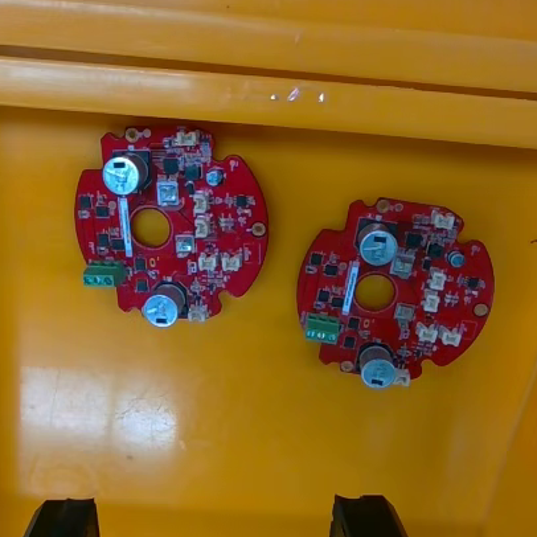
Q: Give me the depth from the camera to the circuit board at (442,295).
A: 24.5 centimetres.
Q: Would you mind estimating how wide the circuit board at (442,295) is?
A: 9.0 centimetres.
